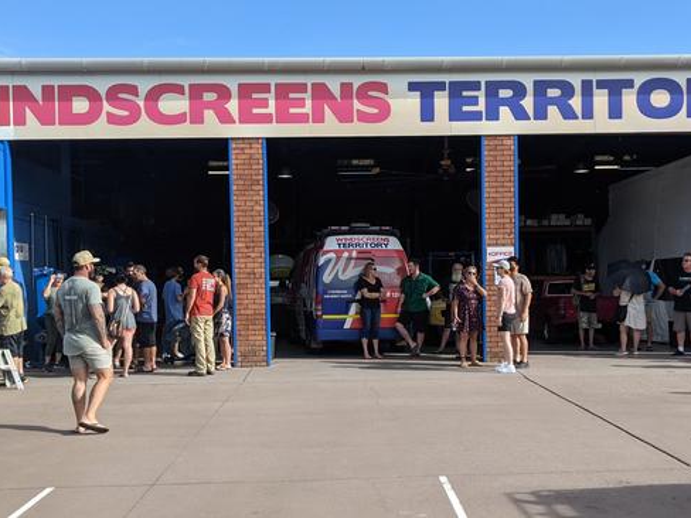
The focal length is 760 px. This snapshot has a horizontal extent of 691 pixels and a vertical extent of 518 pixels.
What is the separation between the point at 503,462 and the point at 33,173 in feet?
36.9

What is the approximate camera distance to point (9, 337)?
34.8 feet

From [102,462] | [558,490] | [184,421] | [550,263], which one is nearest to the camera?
[558,490]

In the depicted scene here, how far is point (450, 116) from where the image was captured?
1265cm

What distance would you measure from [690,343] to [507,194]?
16.3ft

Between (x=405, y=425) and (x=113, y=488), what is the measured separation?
10.5ft

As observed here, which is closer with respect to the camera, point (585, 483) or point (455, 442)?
point (585, 483)

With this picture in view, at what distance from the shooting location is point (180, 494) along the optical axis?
575cm

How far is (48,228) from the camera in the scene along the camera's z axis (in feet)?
49.6

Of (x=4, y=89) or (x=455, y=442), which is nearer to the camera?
(x=455, y=442)

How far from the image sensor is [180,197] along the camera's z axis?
23.8 meters

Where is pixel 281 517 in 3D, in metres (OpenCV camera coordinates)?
(-0.44, 1.76, 5.19)

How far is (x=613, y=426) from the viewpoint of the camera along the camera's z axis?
7795mm

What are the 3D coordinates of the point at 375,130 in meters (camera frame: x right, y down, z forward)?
(0.50, -2.12, 12.62)

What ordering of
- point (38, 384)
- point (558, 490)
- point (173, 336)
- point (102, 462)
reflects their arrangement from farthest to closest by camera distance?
point (173, 336)
point (38, 384)
point (102, 462)
point (558, 490)

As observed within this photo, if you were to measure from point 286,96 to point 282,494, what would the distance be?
320 inches

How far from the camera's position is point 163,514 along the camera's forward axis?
5.30 metres

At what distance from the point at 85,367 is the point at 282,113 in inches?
240

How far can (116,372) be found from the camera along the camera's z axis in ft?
40.5

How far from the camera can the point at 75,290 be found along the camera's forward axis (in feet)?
25.4

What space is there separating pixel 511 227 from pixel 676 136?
419 cm

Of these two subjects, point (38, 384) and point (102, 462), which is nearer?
point (102, 462)

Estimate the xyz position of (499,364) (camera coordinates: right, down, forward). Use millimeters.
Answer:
(2520, 1730, 12533)
